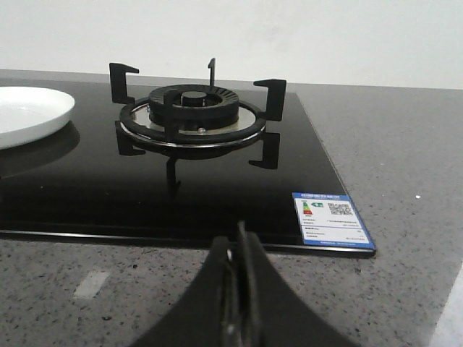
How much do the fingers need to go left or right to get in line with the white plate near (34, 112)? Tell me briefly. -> Maybe 9.6 in left.
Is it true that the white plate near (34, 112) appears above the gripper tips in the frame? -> Yes.
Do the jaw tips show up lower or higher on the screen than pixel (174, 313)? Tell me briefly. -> The jaw tips are higher in the frame.
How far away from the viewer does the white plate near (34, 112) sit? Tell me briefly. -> 17.4 in or so.
